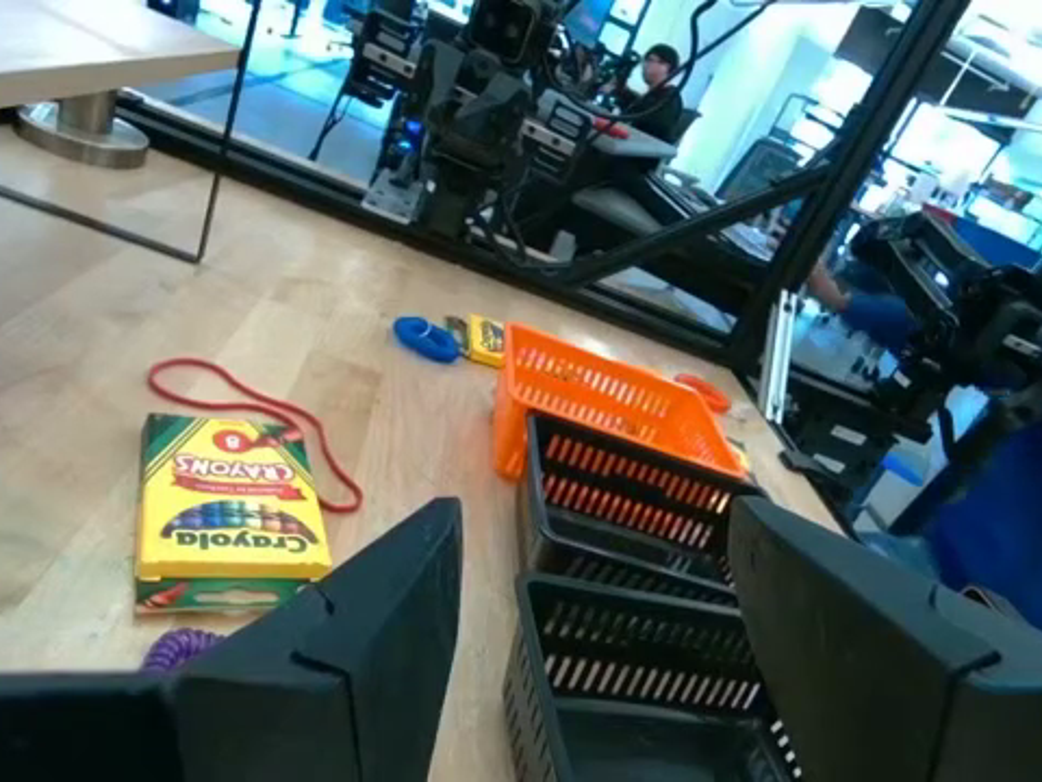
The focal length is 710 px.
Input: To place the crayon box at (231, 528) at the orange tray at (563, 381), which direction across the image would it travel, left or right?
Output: right
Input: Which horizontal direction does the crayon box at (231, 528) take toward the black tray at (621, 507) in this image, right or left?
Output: right
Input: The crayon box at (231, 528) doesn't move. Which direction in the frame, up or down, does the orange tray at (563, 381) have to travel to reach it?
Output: down
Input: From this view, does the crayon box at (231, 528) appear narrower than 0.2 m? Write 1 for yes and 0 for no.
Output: 1
